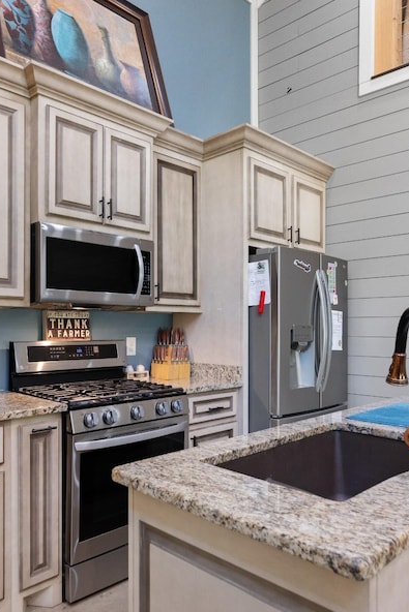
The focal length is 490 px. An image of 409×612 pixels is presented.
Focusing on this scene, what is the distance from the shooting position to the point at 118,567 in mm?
2365

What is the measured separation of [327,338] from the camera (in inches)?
132

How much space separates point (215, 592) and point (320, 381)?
99.7 inches

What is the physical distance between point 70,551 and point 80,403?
68cm

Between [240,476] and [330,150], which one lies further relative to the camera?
[330,150]

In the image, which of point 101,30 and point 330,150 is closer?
point 101,30

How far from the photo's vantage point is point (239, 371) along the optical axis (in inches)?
124

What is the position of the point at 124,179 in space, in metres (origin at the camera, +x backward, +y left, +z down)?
(-2.84, 0.46, -0.72)

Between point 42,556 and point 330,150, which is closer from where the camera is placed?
point 42,556

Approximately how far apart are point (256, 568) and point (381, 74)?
11.8 feet

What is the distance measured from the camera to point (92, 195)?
266 cm

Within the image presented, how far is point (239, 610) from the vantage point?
851 mm

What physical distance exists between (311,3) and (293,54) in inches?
14.1

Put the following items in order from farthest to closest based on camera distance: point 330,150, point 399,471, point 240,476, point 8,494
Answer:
point 330,150 > point 8,494 > point 399,471 > point 240,476

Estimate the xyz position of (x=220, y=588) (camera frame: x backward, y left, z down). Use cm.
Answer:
(-89, -3, 52)

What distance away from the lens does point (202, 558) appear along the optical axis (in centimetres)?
93

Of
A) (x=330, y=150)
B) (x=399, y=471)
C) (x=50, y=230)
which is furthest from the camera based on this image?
(x=330, y=150)

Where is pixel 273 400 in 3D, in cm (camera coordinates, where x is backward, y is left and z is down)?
(-304, -42, 59)

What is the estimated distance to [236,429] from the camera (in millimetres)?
3124

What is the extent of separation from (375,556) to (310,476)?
0.88m

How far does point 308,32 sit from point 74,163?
2.49 metres

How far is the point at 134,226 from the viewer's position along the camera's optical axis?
2.88 meters

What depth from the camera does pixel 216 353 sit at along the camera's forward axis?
329 cm
